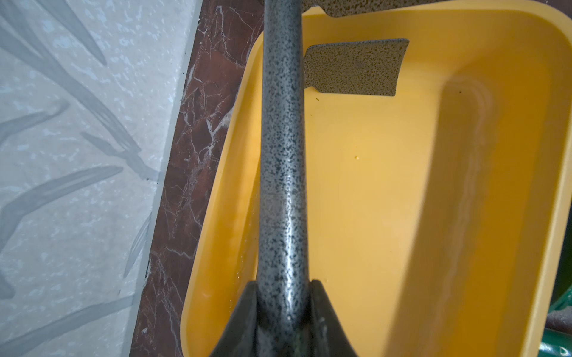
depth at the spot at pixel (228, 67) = 30.8 centimeters
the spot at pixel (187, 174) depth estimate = 31.2 centimeters
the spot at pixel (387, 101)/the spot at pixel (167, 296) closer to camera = the spot at pixel (387, 101)
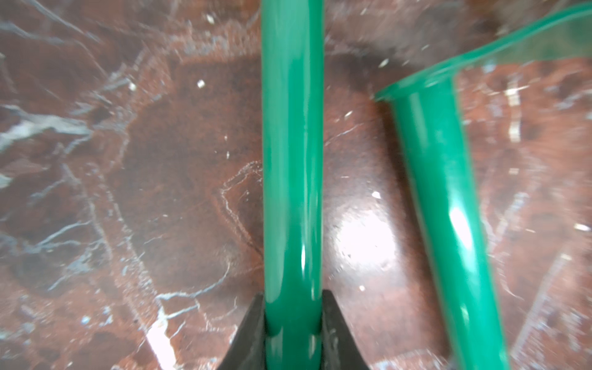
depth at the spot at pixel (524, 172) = 10.8 centimeters
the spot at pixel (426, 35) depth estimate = 9.6 centimeters
